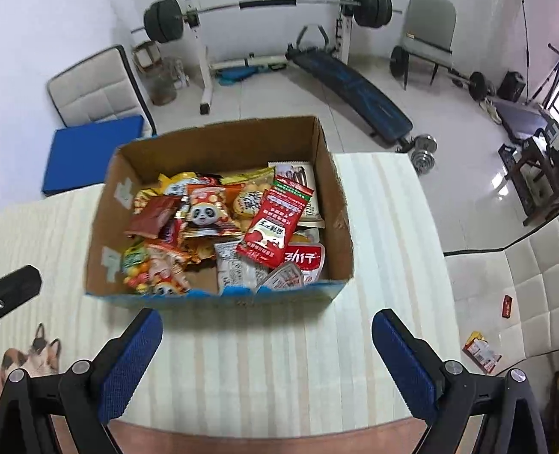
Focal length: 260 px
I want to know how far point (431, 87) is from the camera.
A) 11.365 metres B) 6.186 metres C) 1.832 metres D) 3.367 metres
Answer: C) 1.832 metres
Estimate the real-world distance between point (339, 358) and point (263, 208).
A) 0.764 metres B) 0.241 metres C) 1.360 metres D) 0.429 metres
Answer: B) 0.241 metres
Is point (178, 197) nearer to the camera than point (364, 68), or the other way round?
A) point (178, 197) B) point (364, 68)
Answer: A) point (178, 197)
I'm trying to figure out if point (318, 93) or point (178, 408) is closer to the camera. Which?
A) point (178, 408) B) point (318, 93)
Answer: A) point (178, 408)
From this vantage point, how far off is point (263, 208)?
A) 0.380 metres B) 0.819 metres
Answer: A) 0.380 metres
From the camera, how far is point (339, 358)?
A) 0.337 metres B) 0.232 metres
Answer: A) 0.337 metres
